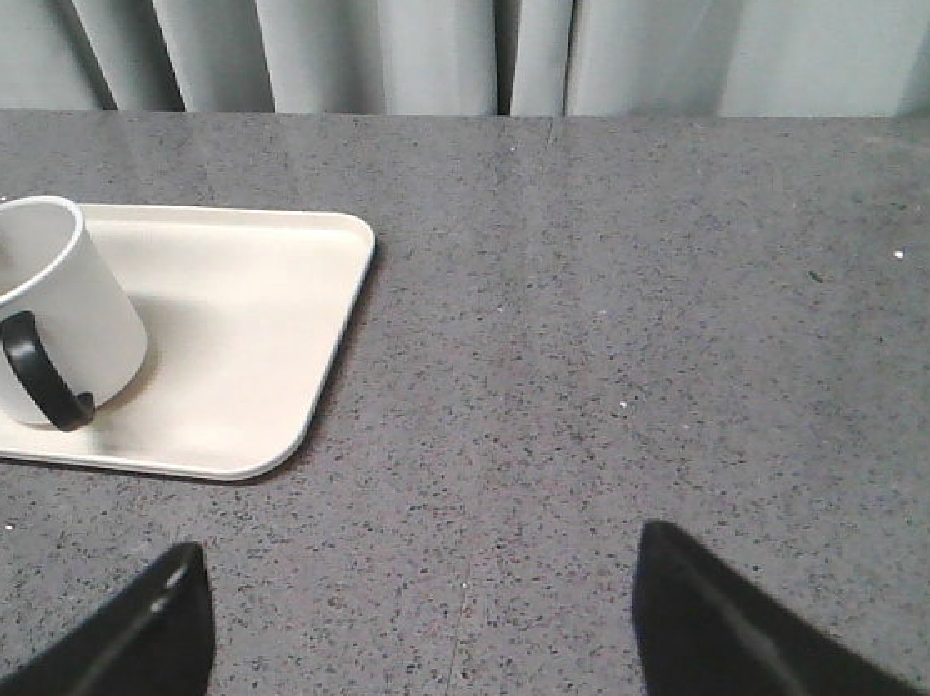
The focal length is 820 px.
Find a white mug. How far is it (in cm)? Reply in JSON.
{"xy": [40, 323], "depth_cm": 38.9}
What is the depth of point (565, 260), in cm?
50.6
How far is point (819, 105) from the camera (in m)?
0.61
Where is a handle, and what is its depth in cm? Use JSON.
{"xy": [70, 410], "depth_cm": 38.1}
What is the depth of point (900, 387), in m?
0.41
